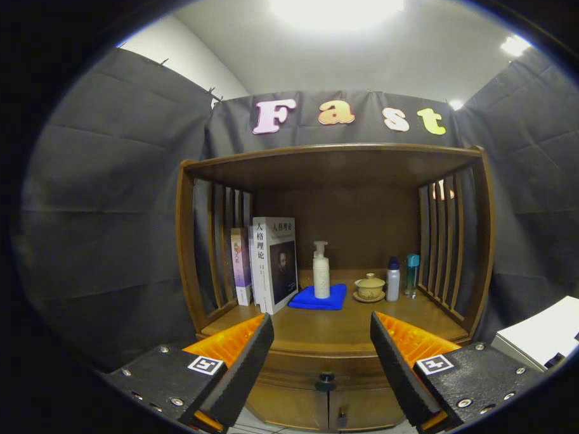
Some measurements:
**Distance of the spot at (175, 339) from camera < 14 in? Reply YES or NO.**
NO

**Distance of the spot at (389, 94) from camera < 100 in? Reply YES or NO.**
YES

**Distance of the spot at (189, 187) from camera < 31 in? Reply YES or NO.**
YES

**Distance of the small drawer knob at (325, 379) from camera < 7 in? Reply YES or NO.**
NO

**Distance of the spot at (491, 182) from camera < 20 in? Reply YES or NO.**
YES

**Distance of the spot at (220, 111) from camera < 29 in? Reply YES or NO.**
NO

